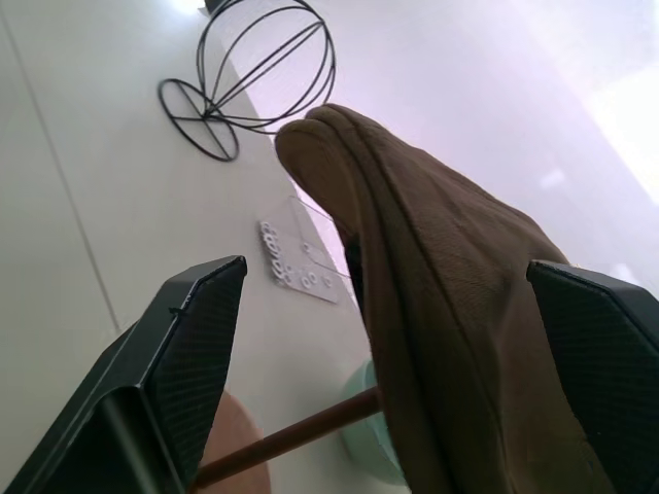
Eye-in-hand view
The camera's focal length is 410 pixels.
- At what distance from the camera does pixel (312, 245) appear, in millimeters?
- Approx. 613 mm
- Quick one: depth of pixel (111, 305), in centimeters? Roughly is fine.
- Approx. 28 cm
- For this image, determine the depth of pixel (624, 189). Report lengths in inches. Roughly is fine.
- Approx. 23 in
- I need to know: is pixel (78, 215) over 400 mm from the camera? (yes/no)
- No
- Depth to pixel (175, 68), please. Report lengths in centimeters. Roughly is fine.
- Approx. 56 cm
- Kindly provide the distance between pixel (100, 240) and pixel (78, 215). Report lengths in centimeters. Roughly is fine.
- Approx. 2 cm
